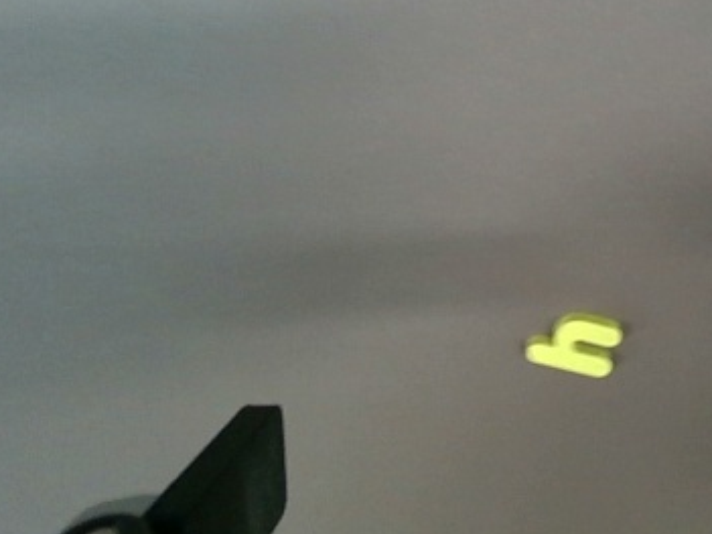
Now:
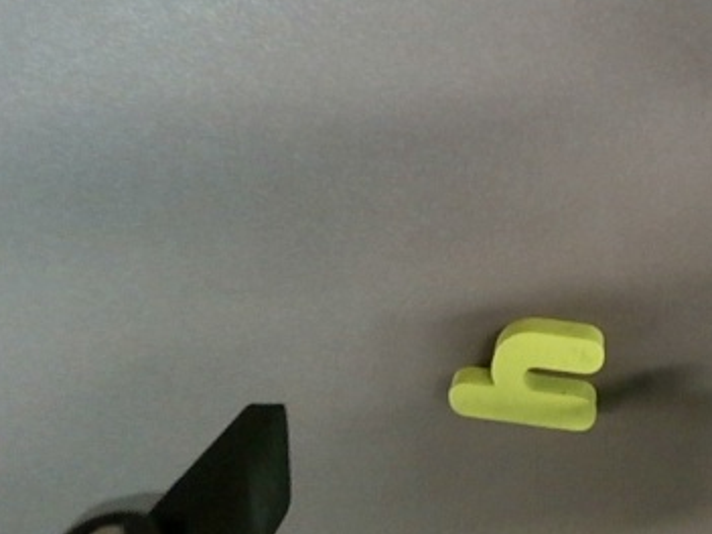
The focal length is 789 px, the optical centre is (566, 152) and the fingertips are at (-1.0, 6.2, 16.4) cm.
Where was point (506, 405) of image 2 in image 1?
[559, 359]
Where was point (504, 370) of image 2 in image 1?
[560, 340]
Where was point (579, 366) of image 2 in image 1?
[604, 342]
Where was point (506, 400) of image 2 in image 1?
[559, 356]
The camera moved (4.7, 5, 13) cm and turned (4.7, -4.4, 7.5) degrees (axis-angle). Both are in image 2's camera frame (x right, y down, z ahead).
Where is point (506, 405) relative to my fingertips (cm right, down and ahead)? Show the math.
Match in image 1: (559, 359)
Lens distortion: small
Corrected for the turn = (559, 359) rotated by (-4.7, 4.4, -7.5) degrees = (652, 426)
Parallax in x = 652 − 506 = 146 px
Pixels from centre = 652 − 566 = 86 px
Depth = (focal length × move right − pixels from centre × move ahead) ÷ parallax = (789 × 4.7 − 86 × 13) ÷ 146 = (3708.3 − 1118) ÷ 146 = 2590.3 ÷ 146 = 17.7 cm
Right of the camera = (x − centre x) × depth ÷ focal length = (506 − 566) × 17.7 ÷ 789 = -1.3 cm
Down from the camera = (y − centre y) × depth ÷ focal length = (405 − 152) × 17.7 ÷ 789 = 5.7 cm
From the fingertips = (right, down, depth) − fingertips = (-1.3, 5.7, 17.7) − (-1.0, 6.2, 16.4) = (-0.3, -0.5, 1.3) cm
If I closed now, would that point be between the fingertips? maybe
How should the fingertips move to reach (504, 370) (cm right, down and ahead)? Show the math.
Match in image 1: (560, 340)
Lens distortion: small
Corrected for the turn = (560, 340) rotated by (-4.7, 4.4, -7.5) degrees = (651, 406)
Parallax in x = 651 − 504 = 147 px
Pixels from centre = 651 − 566 = 85 px
Depth = (focal length × move right − pixels from centre × move ahead) ÷ parallax = (789 × 4.7 − 85 × 13) ÷ 147 = (3708.3 − 1105) ÷ 147 = 2603.3 ÷ 147 = 17.7 cm
Right of the camera = (x − centre x) × depth ÷ focal length = (504 − 566) × 17.7 ÷ 789 = -1.4 cm
Down from the camera = (y − centre y) × depth ÷ focal length = (370 − 152) × 17.7 ÷ 789 = 4.9 cm
From the fingertips = (right, down, depth) − fingertips = (-1.4, 4.9, 17.7) − (-1.0, 6.2, 16.4) = (-0.4, -1.3, 1.3) cm
If I closed now, would that point be between the fingertips? maybe
